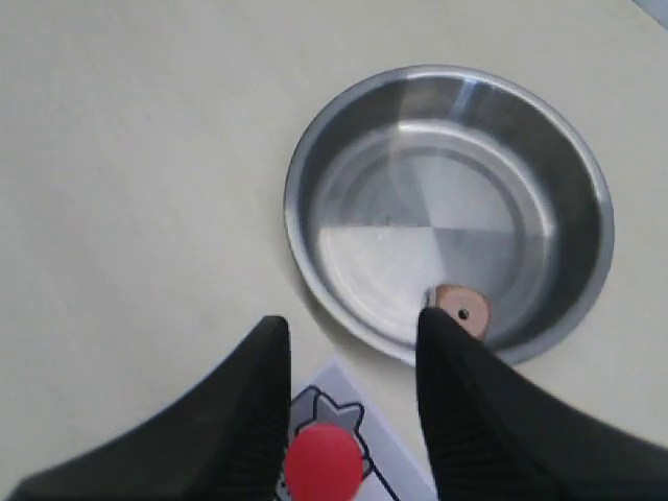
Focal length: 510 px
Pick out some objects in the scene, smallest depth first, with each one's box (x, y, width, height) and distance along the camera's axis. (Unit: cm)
red ball: [285, 424, 78, 77], 21.5 cm
small wooden bead: [428, 284, 63, 55], 26.8 cm
white paper card: [276, 362, 161, 139], 27.9 cm
metal bowl: [284, 66, 330, 298], 32.5 cm

